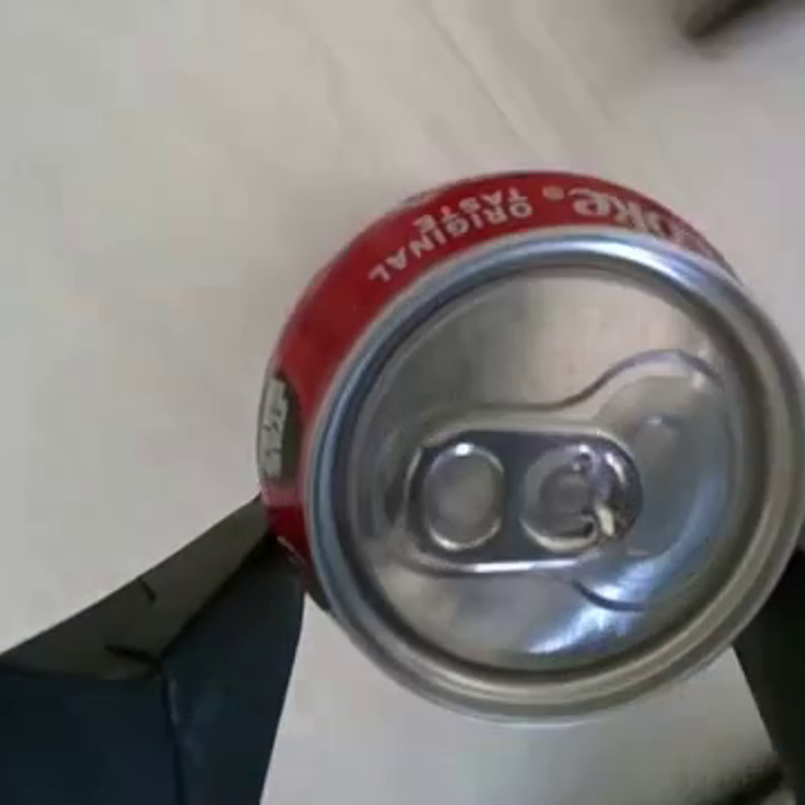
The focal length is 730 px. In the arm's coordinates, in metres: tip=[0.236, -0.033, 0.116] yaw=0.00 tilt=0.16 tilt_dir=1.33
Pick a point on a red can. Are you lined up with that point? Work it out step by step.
Red can: pixel (537, 437)
Spot straight below the gripper: (522, 525)
Offset right in the image ≈ -0.003 m
Offset up in the image ≈ 0.022 m
Image right, in the arm's axes = (cos(yaw), sin(yaw)) = (cos(0.00), sin(0.00)) = (1.000, 0.000)
Image up, in the arm's axes = (-sin(yaw), cos(yaw)) = (0.000, 1.000)
Move = offset right × image right + offset up × image up = -0.003 × (1.000, 0.000) + 0.022 × (0.000, 1.000) = (-0.003, 0.022) m
New position = tip + move = (0.236, -0.033) + (-0.003, 0.022) = (0.233, -0.011) m
Distance to move = √((-0.003)² + 0.022²) = 0.022 m
Lined up (within 0.02 m)? 0.022 ≥ 0.02, so no
